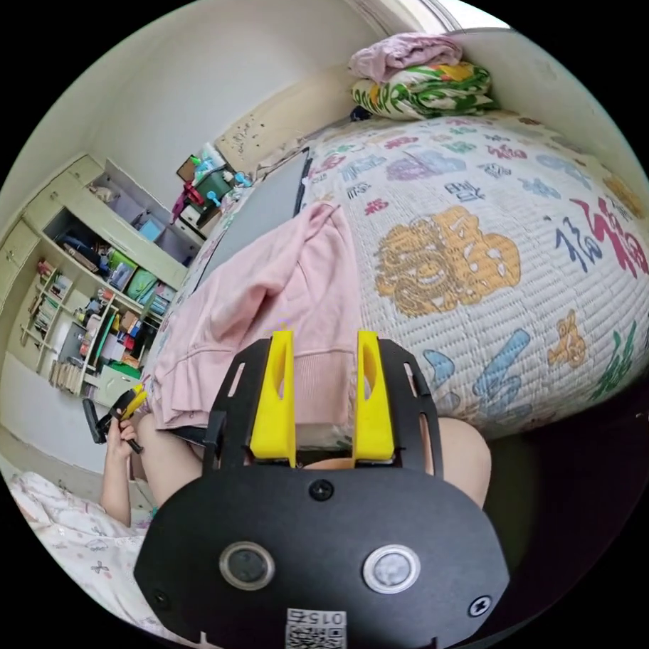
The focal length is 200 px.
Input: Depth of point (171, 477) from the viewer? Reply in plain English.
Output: The distance between the lens and point (171, 477) is 18.2 in.
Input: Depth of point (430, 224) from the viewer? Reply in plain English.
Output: The distance between the lens and point (430, 224) is 14.5 in.
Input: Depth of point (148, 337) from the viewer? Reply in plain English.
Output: The distance between the lens and point (148, 337) is 111.5 in.
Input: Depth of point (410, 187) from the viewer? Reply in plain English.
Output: The distance between the lens and point (410, 187) is 18.5 in.
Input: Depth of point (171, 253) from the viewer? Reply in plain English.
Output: The distance between the lens and point (171, 253) is 139.3 in.
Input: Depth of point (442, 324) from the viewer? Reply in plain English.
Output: The distance between the lens and point (442, 324) is 10.4 in.
